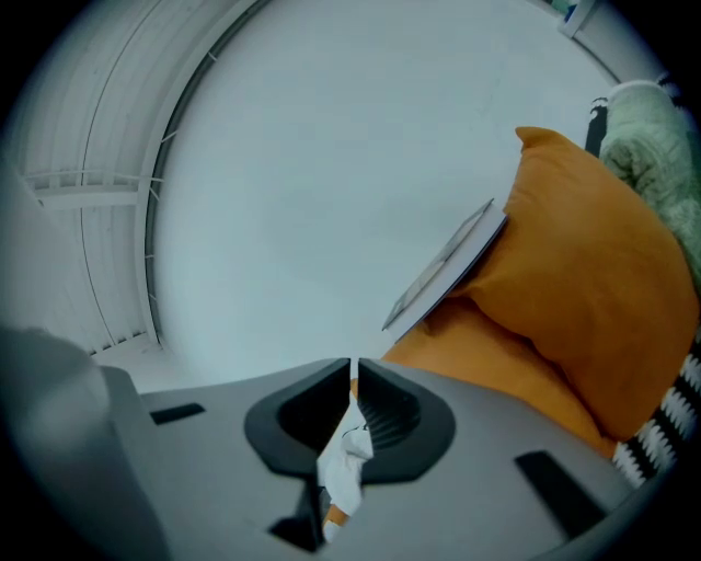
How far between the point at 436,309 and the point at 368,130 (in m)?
0.404

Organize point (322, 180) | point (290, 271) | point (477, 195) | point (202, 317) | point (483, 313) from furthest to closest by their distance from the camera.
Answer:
point (202, 317) > point (290, 271) > point (322, 180) > point (477, 195) > point (483, 313)

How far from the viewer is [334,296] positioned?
1.340 ft

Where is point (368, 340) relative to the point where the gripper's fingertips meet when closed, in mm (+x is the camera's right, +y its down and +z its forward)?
(51, 110, 294)

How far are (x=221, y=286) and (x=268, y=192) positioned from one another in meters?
0.437

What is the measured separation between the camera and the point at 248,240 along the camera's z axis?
475 mm

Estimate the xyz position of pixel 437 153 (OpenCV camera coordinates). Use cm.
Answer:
(17.5, -24.7, 27.0)

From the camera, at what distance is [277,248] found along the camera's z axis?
0.439 m

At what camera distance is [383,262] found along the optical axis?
0.353m

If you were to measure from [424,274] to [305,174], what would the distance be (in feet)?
1.196

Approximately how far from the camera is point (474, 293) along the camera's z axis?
199mm

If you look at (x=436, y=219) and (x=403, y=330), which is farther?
(x=436, y=219)

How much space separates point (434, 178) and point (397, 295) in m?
0.258

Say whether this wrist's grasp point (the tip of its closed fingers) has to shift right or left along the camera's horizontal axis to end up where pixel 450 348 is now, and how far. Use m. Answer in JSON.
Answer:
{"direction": "right", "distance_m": 0.173}

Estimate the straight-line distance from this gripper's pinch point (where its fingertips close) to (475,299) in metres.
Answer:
0.210

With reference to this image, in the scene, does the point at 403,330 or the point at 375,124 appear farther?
the point at 375,124

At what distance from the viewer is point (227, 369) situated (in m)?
0.725

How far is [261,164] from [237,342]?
699 millimetres

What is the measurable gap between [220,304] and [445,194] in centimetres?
86.3

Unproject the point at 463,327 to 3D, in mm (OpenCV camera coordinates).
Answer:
(182, 83, 232)

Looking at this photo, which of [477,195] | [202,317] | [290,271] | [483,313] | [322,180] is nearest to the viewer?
[483,313]

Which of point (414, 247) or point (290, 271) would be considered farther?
point (290, 271)

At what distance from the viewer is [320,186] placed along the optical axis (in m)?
0.365

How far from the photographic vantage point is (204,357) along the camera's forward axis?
30.64 inches

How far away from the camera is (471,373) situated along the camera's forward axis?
203 mm

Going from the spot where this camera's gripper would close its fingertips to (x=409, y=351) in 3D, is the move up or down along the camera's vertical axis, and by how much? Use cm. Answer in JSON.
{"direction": "down", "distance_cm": 9.9}

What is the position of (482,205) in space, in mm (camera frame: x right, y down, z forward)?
(258, -138, 262)
